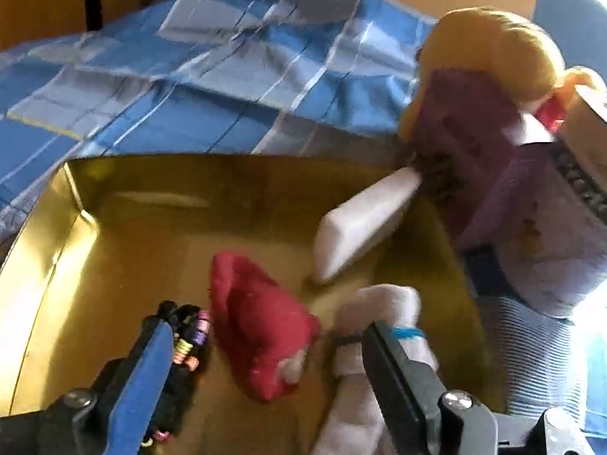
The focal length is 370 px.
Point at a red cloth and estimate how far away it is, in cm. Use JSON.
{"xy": [264, 331], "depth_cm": 18.2}
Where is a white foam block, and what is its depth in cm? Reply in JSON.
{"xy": [360, 223], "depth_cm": 21.2}
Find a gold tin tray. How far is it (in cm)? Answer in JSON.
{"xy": [54, 241], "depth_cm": 23.8}
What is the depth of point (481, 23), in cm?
24.7
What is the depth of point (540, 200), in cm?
22.6
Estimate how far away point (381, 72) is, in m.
0.476
